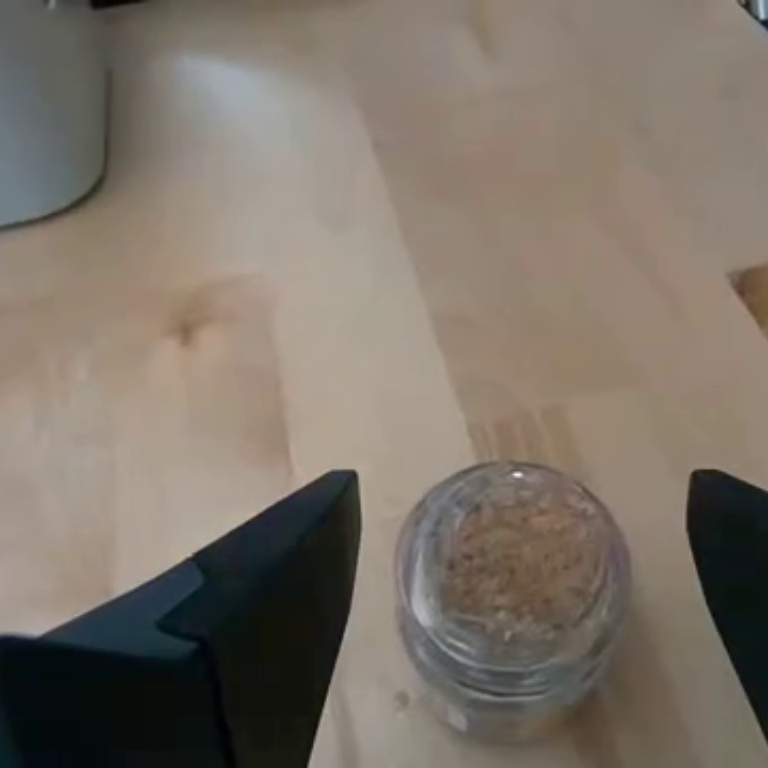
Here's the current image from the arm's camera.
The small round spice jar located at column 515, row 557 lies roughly 0.7 centimeters from the fingertips.
